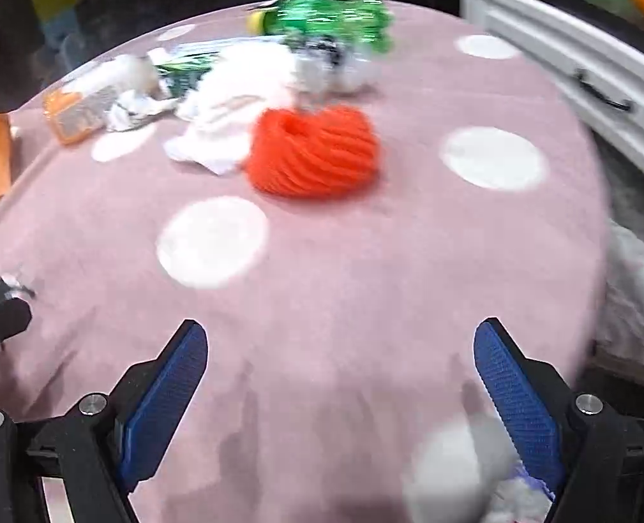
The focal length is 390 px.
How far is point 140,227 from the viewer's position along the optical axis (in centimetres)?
24.0

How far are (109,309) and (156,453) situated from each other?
0.15 meters

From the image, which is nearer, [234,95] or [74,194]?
[234,95]

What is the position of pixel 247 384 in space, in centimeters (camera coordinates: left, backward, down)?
(3.3, -16.6, 5.5)

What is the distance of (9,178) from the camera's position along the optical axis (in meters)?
0.30

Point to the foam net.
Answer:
(316, 151)

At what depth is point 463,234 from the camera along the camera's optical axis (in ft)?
0.65

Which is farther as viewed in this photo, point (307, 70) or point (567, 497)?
point (307, 70)

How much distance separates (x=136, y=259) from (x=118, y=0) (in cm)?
164.3

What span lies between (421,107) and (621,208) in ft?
1.57

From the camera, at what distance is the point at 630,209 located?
0.50 m

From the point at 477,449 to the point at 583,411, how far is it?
0.260 ft

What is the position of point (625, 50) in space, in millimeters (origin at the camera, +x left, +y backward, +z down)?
(-389, -334, -261)

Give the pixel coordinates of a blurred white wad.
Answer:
(241, 88)

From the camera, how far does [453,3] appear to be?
1.12m

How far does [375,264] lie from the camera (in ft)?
0.65

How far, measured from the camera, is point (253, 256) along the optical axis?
0.694ft

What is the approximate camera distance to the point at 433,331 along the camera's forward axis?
169 mm

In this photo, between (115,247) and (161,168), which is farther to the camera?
(161,168)
